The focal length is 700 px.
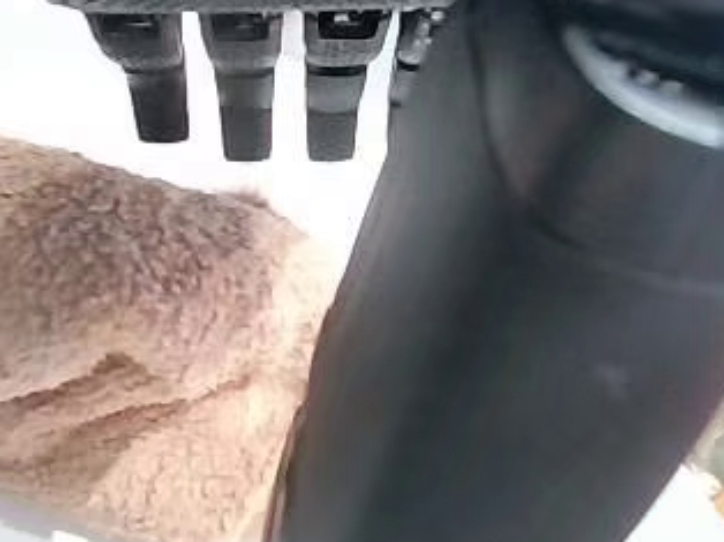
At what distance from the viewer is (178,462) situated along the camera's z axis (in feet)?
0.428

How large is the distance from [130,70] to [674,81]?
99 mm

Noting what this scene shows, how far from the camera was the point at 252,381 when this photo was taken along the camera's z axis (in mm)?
132

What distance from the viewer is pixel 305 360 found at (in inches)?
5.23

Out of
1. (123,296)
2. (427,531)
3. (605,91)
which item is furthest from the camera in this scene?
(123,296)

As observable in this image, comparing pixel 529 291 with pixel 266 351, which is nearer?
pixel 529 291

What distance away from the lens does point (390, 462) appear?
2.69 inches

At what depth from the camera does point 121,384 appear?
11.6 cm

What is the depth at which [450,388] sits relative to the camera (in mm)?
63

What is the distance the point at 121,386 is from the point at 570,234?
8.7 centimetres

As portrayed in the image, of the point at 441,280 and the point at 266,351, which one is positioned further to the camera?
the point at 266,351

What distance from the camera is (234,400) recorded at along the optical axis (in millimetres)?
133

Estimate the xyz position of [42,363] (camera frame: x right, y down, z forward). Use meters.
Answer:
(-0.047, 0.014, 0.101)

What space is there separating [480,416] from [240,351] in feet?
0.223

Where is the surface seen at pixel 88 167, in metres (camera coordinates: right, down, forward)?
(-0.045, -0.017, 0.110)

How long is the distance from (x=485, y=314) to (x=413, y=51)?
0.063m

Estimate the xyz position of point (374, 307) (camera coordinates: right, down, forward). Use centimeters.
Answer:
(0.1, 0.3, 6.5)

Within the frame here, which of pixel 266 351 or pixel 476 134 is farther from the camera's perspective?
pixel 266 351

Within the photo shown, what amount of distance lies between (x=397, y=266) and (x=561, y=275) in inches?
0.54

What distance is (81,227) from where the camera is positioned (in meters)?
0.107

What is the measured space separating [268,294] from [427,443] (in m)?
0.066

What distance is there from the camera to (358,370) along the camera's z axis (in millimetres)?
69

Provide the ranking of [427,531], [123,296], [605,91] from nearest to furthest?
1. [605,91]
2. [427,531]
3. [123,296]
